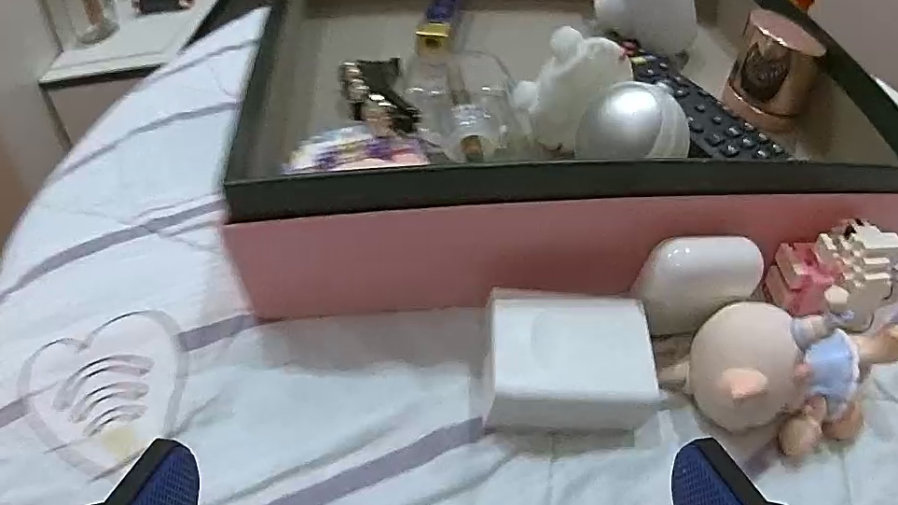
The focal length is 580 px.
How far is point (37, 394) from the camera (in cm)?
16.2
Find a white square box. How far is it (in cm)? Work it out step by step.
Location: (571, 360)
Endpoints: (571, 433), (577, 295)
Apparent size = sqrt((577 - 571)^2 + (433 - 295)^2) = 138 px
Physical size ≈ 4.1 cm
Distance = focal length * physical size / apparent size = 580 * 4.1 / 138 = 17.2 cm
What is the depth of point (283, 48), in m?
0.24
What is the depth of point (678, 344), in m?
0.18
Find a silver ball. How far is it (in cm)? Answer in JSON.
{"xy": [631, 119], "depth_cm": 19.0}
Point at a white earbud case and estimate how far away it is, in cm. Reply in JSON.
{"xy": [701, 272], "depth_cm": 16.1}
